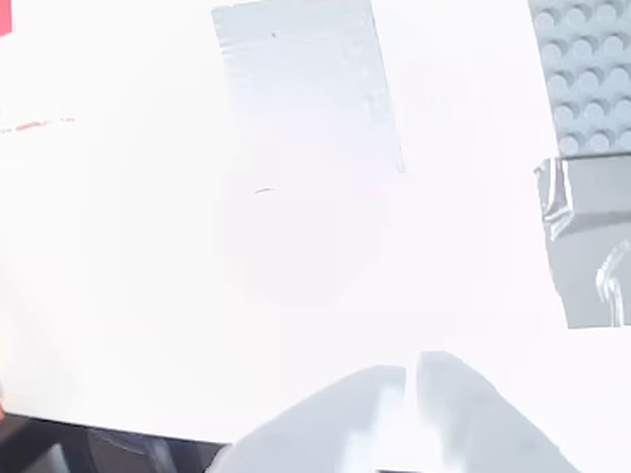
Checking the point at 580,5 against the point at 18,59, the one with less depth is the point at 580,5.
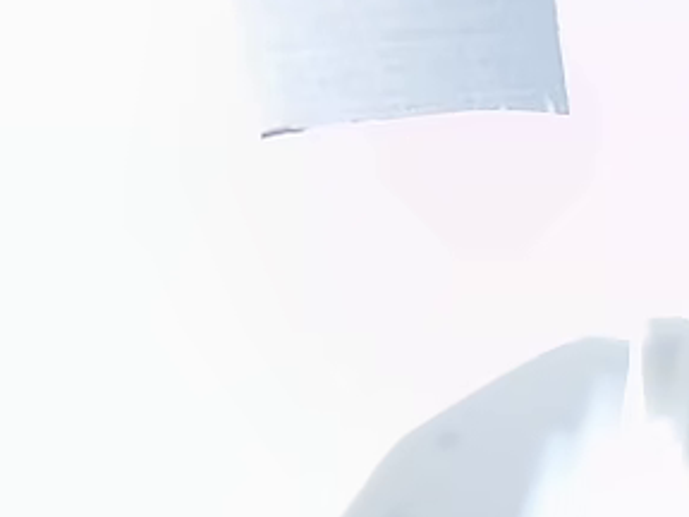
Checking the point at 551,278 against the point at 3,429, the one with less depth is the point at 551,278.
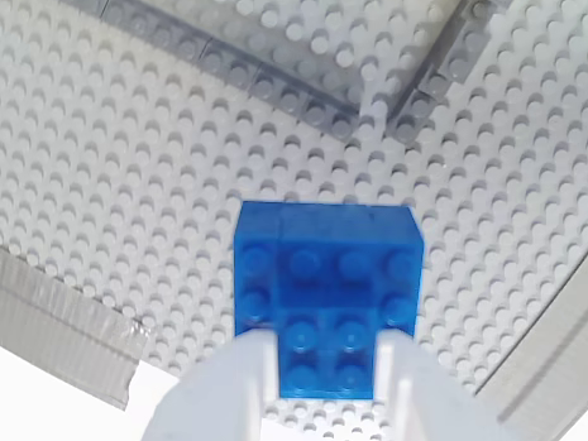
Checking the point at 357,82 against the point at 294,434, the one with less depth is the point at 357,82.
